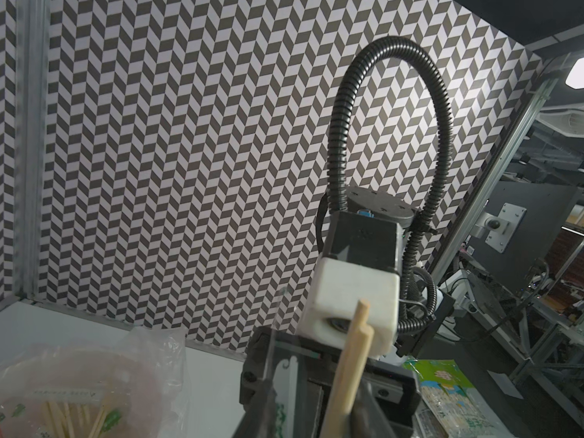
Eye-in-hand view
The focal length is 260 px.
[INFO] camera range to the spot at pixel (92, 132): 0.556 meters
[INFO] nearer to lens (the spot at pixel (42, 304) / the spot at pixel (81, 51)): the spot at pixel (81, 51)
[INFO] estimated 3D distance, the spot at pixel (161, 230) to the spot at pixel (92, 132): 0.224 meters
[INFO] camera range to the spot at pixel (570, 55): 0.505 meters
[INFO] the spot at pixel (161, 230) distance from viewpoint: 0.624 meters
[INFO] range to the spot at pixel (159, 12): 0.505 meters
